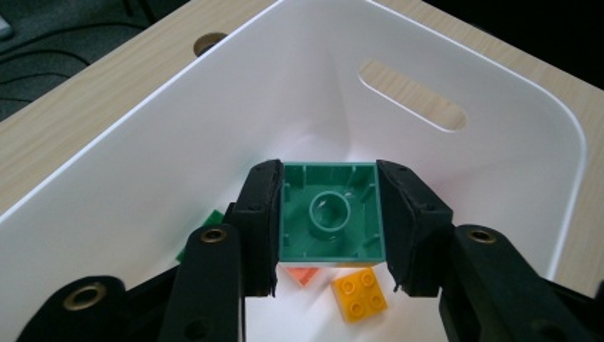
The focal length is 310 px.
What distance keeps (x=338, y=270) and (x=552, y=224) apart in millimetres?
154

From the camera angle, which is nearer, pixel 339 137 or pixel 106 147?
pixel 106 147

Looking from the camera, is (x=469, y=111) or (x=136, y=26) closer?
(x=469, y=111)

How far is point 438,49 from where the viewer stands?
18.0cm

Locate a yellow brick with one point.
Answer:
(361,292)

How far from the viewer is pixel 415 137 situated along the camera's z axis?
0.783ft

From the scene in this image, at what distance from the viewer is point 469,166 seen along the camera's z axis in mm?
223

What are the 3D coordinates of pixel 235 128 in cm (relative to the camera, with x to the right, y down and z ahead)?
(-4.8, -3.1, 22.6)

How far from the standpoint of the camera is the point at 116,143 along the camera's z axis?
145 millimetres

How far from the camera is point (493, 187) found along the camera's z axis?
20.4cm

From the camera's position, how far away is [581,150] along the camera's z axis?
144mm

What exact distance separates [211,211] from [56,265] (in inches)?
4.68

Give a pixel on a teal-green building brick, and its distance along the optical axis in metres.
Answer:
(329,214), 0.093 metres

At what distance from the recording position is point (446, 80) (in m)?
0.190

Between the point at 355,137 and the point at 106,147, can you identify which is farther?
the point at 355,137

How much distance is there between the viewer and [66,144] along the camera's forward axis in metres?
0.300

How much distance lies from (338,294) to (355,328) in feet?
0.109

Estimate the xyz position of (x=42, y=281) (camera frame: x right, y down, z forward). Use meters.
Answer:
(-0.124, 0.053, 0.147)

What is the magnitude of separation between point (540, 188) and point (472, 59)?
78mm
